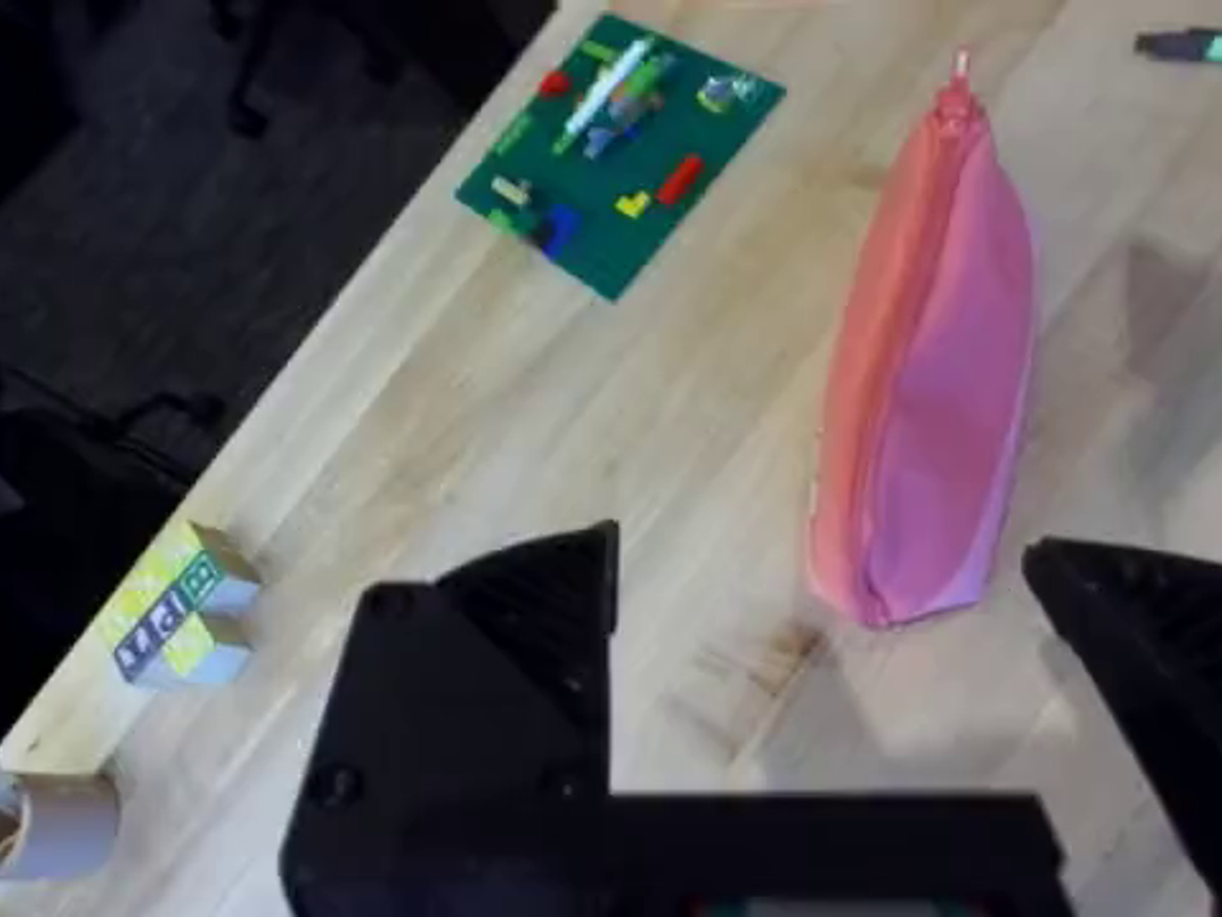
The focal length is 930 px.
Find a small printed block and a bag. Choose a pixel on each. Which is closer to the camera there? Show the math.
Small printed block: pixel (179, 607), depth ~ 56.2 cm
Bag: pixel (922, 411), depth ~ 36.1 cm
Comparison: 36.1 < 56.2
Closer: bag
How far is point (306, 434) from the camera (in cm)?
60.8
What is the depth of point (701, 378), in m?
0.50
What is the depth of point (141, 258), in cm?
226.8
